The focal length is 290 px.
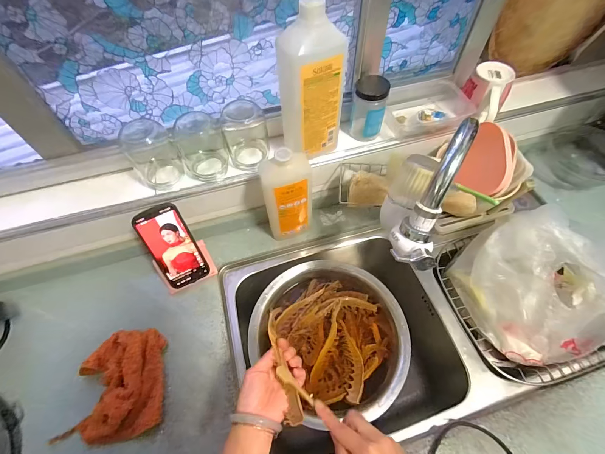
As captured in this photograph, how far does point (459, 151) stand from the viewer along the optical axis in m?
0.350

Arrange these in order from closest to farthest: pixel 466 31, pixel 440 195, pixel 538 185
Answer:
pixel 440 195
pixel 466 31
pixel 538 185

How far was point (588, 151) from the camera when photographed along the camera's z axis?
0.735 meters

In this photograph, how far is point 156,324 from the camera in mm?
572

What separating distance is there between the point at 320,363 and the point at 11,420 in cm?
50.3

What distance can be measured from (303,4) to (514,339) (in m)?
0.673

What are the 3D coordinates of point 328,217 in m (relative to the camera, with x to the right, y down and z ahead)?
(0.059, -0.021, 0.679)

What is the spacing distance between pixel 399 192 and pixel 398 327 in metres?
0.291

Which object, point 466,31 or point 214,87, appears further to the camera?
point 466,31

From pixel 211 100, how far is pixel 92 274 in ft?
1.371

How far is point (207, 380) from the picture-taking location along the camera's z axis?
49.7 centimetres

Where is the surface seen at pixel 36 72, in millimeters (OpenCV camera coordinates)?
(-376, -219, 417)

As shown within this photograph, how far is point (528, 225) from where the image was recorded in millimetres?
524

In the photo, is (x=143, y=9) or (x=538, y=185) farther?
(x=538, y=185)

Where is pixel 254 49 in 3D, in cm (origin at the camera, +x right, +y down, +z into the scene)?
(-7.9, -29.4, 48.9)

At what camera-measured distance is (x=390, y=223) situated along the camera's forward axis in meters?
0.429

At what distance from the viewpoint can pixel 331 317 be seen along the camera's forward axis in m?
0.612

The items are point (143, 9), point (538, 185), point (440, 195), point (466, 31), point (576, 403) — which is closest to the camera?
point (440, 195)

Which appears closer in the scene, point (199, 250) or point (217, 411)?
point (217, 411)

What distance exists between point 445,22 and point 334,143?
29.9cm

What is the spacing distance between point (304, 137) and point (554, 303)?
50.7cm

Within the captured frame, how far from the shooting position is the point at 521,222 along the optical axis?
53.5 centimetres

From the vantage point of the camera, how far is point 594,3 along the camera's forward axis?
597 mm
